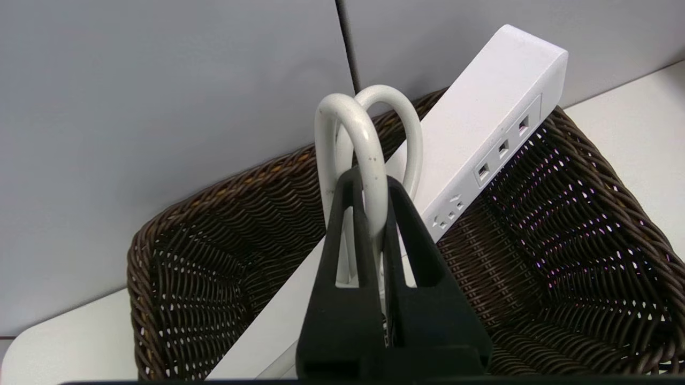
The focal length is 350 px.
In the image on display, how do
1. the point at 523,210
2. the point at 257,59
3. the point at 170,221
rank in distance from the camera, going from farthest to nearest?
the point at 523,210 > the point at 170,221 > the point at 257,59

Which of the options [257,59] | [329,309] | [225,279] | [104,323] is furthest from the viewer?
[104,323]

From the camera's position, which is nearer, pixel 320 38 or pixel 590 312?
pixel 320 38

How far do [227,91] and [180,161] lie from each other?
0.205 ft

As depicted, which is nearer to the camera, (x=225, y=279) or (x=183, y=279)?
(x=183, y=279)

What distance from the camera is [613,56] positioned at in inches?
11.22

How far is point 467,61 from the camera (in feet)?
0.741

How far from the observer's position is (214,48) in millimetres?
158

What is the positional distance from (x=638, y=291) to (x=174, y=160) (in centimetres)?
28.0

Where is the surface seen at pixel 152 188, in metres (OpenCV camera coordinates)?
(-0.126, -0.004, 0.228)

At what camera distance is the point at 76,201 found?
0.214 m

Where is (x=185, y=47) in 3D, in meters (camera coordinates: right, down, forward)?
(-0.070, -0.066, 0.153)

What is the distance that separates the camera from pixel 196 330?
241 mm

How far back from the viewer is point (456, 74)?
233 mm

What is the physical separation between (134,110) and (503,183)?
0.260 m

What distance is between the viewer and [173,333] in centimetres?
22.2

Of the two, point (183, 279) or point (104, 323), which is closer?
point (183, 279)

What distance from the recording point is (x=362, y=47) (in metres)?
0.186

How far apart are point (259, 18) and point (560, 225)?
22.8 centimetres

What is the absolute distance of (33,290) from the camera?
0.290 meters

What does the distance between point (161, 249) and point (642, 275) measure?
29.6 cm

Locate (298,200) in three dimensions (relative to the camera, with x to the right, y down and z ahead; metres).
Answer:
(-0.033, 0.005, 0.265)

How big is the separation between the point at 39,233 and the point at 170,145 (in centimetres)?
11.9
